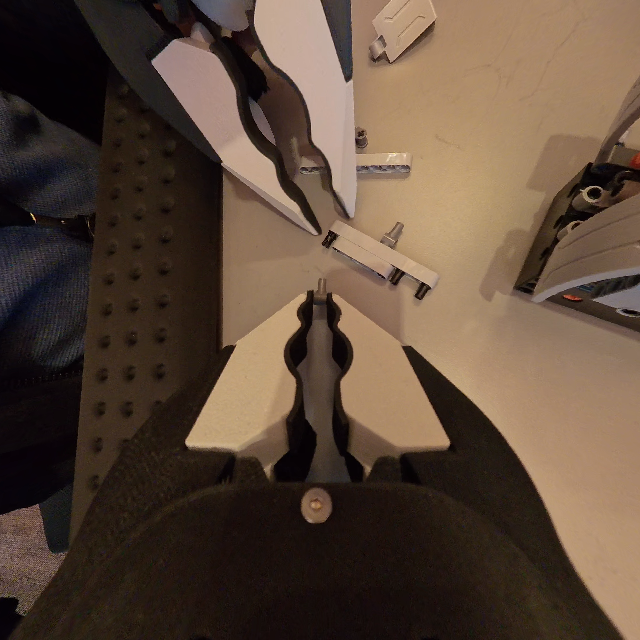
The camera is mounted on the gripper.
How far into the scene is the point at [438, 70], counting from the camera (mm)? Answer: 170mm
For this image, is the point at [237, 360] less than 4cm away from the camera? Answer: no
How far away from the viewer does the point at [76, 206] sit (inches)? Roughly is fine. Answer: 8in
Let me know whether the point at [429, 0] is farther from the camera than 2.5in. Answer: yes
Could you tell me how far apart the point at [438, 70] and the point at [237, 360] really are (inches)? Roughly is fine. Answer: 8in
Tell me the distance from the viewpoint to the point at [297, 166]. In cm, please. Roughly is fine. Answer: 18cm
